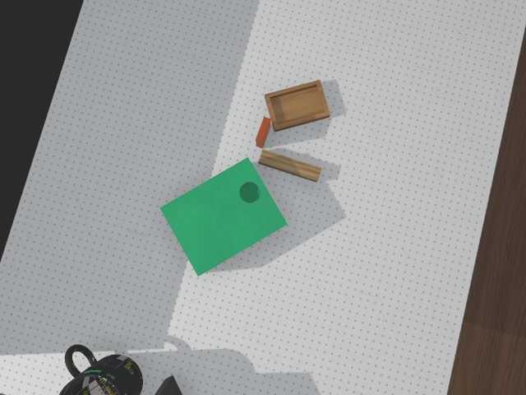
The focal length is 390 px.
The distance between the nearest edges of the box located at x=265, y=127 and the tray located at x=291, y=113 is 0.5 cm.
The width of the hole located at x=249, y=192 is 3.2 cm.
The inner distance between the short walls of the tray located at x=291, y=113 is 8.2 cm.
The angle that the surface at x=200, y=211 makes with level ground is 0°.
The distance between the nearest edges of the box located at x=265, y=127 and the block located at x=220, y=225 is 3.0 cm.
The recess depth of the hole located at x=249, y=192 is 1.4 cm.
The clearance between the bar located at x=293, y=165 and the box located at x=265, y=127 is 0.4 cm.
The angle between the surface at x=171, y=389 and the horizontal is 90°.
